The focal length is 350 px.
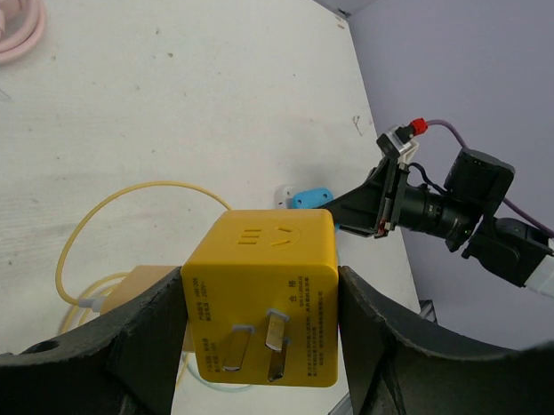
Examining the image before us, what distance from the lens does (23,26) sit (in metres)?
0.270

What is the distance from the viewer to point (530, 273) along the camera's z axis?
39.9cm

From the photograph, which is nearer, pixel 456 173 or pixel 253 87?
pixel 456 173

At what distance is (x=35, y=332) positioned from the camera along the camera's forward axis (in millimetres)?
251

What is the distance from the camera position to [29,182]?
10.62 inches

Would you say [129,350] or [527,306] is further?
[527,306]

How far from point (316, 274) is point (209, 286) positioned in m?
0.040

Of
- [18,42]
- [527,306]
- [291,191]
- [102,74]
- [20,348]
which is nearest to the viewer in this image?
[20,348]

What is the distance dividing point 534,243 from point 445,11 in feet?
1.930

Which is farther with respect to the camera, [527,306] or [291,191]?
[527,306]

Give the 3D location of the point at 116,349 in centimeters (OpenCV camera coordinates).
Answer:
(-3.5, 3.1, 7.5)

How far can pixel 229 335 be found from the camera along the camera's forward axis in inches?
5.20

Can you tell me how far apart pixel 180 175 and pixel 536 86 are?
2.300ft

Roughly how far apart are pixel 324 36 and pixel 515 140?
443mm

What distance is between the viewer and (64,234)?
280 mm

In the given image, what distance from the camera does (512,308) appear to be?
2.382 feet

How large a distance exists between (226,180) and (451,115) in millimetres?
587

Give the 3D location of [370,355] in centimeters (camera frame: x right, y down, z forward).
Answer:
(2.5, 4.0, 9.1)

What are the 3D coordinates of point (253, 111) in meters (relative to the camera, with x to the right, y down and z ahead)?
(-0.032, -0.135, 0.490)

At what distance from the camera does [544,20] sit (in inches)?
25.28

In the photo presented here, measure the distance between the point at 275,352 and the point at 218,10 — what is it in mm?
485

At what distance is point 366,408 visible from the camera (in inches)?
3.74

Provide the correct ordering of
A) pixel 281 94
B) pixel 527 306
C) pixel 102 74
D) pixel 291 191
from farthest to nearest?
pixel 527 306 > pixel 281 94 > pixel 291 191 > pixel 102 74
